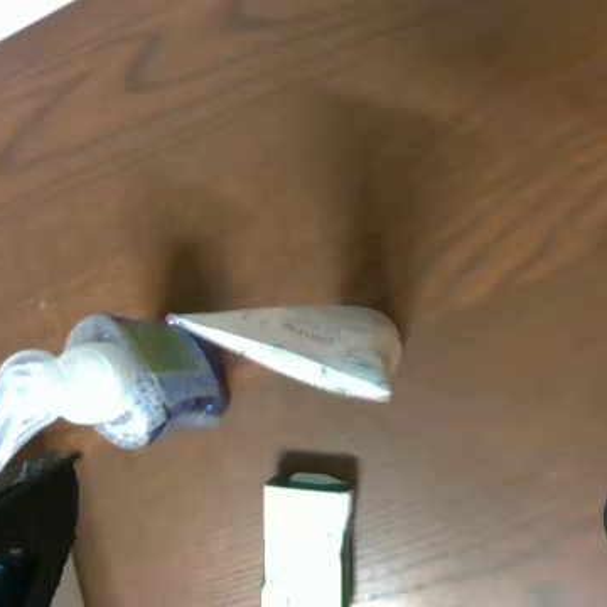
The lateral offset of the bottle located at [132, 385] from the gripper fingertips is 11.0 cm to the left.
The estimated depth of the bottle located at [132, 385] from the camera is 29.4 cm.
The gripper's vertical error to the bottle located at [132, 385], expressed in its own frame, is 9.2 cm down.
